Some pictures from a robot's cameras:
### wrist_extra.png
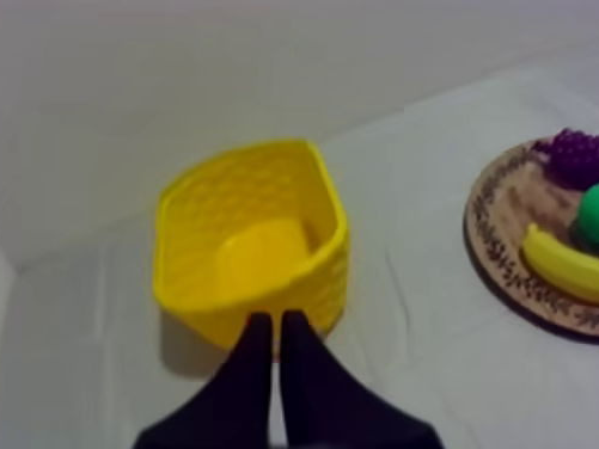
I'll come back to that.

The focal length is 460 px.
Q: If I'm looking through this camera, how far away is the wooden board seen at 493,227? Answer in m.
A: 0.497
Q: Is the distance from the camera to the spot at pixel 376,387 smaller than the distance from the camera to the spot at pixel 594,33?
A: yes
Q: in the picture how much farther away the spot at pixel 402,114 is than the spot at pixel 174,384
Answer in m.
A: 0.279
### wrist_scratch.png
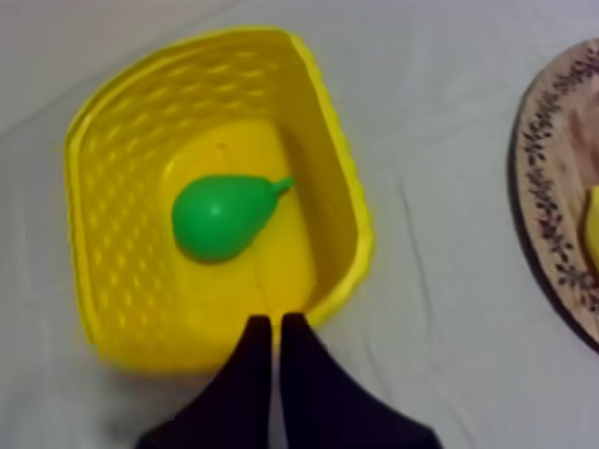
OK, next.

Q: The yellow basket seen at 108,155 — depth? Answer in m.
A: 0.357
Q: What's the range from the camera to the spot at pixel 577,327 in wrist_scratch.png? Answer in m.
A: 0.314
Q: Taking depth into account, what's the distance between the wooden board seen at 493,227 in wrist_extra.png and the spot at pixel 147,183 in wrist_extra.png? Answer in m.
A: 0.507
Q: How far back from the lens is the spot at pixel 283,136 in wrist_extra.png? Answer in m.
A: 0.722
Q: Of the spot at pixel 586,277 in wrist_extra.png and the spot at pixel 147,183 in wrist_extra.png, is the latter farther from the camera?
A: yes
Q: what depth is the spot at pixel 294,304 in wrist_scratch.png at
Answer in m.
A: 0.363
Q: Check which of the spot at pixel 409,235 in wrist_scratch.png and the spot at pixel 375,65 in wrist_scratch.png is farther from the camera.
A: spot at pixel 375,65 in wrist_scratch.png
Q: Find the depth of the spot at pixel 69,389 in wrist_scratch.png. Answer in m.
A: 0.374
